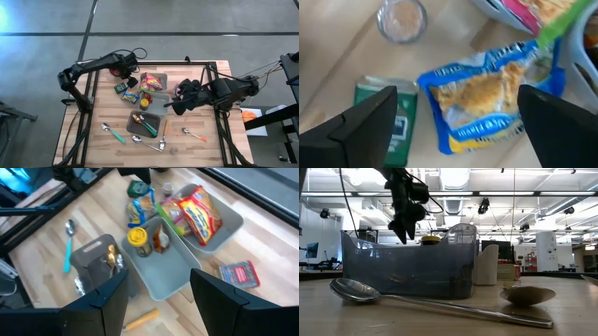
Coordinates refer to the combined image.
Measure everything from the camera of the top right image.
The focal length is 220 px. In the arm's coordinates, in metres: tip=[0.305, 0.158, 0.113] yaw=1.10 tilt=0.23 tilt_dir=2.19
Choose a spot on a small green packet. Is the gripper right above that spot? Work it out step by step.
Small green packet: pixel (401, 146)
Going straight down, the gripper lands at: (441, 66)
Gap right in the image ≈ -0.036 m
Gap up in the image ≈ -0.081 m
Image right, in the arm's axes = (cos(yaw), sin(yaw)) = (cos(1.10), sin(1.10)) = (0.454, 0.891)
Image up, in the arm's axes = (-sin(yaw), cos(yaw)) = (-0.891, 0.454)
Move = gap right × image right + gap up × image up = -0.036 × (0.454, 0.891) + (-0.081) × (-0.891, 0.454) = (0.056, -0.069) m
Goal = tip + move = (0.305, 0.158) + (0.056, -0.069) = (0.361, 0.089) m
Distance to move = √(0.056² + (-0.069)²) = 0.089 m
Lined up (within 0.02 m)? 0.089 ≥ 0.02, so no
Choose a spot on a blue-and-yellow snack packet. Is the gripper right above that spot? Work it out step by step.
Blue-and-yellow snack packet: pixel (481, 100)
Going straight down, the gripper lands at: (441, 66)
Gap right in the image ≈ 0.031 m
Gap up in the image ≈ -0.027 m
Image right, in the arm's axes = (cos(yaw), sin(yaw)) = (cos(1.10), sin(1.10)) = (0.454, 0.891)
Image up, in the arm's axes = (-sin(yaw), cos(yaw)) = (-0.891, 0.454)
Move = gap right × image right + gap up × image up = 0.031 × (0.454, 0.891) + (-0.027) × (-0.891, 0.454) = (0.038, 0.015) m
Goal = tip + move = (0.305, 0.158) + (0.038, 0.015) = (0.343, 0.173) m
Distance to move = √(0.038² + 0.015²) = 0.041 m
Lined up (within 0.02 m)? 0.041 ≥ 0.02, so no
